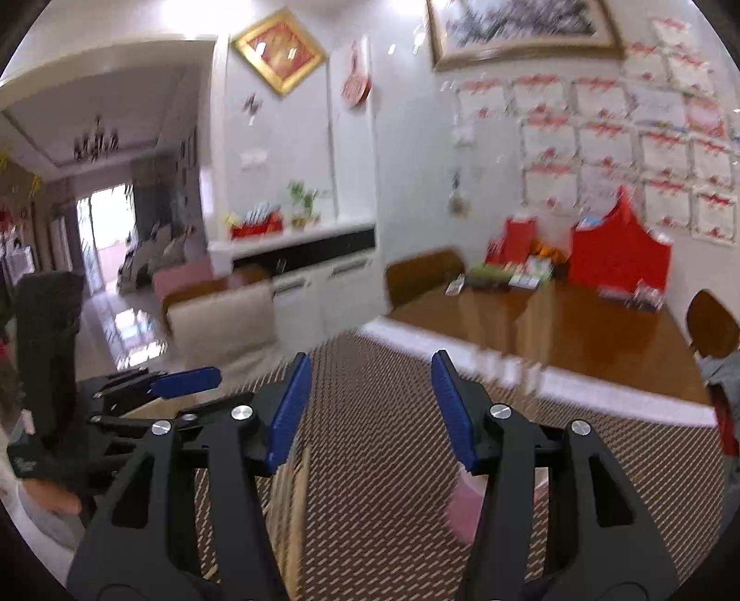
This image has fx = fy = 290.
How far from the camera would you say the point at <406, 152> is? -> roughly 1.41 m
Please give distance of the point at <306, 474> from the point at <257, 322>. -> roughly 0.78 m
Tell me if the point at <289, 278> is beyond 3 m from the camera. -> no
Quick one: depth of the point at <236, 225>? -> roughly 1.22 m
